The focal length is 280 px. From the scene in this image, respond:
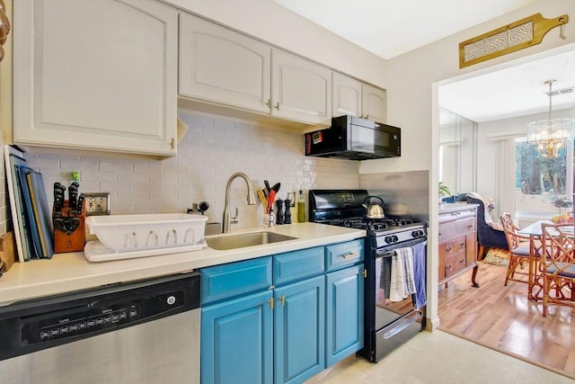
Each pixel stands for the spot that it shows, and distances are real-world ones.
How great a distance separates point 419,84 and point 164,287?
2490 mm

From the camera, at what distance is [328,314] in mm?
1741

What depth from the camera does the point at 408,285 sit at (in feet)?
6.82

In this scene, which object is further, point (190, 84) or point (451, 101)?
point (451, 101)

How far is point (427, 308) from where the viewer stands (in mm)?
2416

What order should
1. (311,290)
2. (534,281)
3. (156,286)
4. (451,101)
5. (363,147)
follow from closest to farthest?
(156,286) → (311,290) → (363,147) → (534,281) → (451,101)

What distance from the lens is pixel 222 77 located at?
164cm

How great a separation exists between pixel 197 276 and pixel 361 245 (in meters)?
1.16

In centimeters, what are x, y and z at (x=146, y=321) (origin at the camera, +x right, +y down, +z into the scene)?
(-53, 49, 107)

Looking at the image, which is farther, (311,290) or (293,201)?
(293,201)

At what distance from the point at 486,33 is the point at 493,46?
117mm

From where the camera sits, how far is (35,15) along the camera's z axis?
1129mm

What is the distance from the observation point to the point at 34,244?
1188 mm

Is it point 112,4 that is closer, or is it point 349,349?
point 112,4

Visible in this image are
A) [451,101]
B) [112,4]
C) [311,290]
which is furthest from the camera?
[451,101]

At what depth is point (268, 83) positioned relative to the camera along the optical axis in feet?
6.03

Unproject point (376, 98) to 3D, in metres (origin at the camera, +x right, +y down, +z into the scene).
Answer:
(0.82, -0.86, 2.62)

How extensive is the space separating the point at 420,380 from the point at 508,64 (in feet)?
7.30

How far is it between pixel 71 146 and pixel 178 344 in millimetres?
950

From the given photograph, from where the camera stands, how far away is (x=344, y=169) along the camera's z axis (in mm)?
2785

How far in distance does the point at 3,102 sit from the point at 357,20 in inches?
82.6

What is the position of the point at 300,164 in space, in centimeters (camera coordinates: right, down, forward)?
(11, -24, 245)

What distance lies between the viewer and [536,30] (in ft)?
6.06
